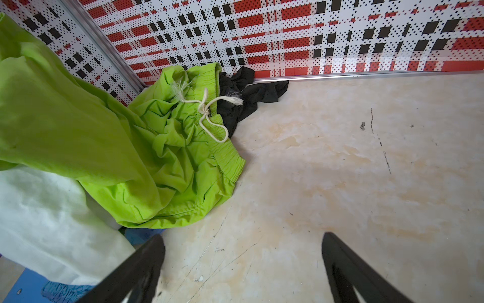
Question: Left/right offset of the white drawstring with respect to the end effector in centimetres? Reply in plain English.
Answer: 7.7 centimetres to the left, more or less.

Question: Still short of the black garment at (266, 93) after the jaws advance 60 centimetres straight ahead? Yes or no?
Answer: no

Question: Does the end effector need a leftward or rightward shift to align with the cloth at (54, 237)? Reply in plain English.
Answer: From what I can see, left.

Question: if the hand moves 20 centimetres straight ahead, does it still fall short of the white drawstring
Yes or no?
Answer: yes

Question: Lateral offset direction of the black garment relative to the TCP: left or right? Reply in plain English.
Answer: Right, that's it.

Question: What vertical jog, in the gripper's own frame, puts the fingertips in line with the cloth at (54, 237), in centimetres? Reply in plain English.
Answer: The gripper should go 9.3 centimetres down.

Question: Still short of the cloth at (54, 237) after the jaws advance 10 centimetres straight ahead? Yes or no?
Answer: no

